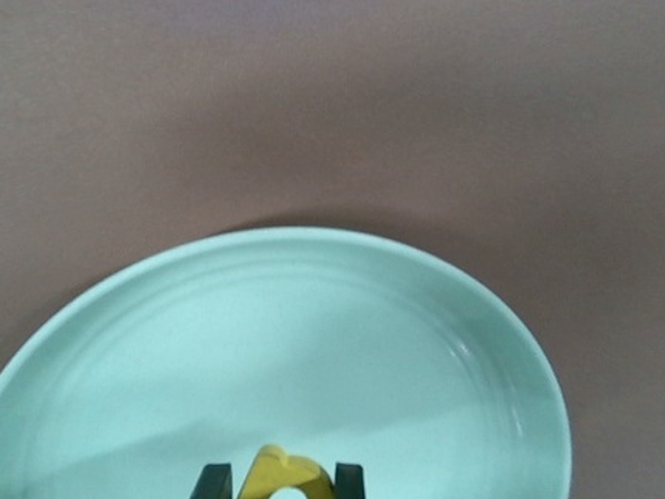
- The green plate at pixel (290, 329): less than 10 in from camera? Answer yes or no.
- yes
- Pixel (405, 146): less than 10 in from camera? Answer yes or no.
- yes
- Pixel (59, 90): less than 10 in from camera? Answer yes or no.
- yes
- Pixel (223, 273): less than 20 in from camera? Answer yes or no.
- yes
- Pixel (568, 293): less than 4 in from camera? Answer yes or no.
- no
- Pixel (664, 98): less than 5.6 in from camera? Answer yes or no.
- no
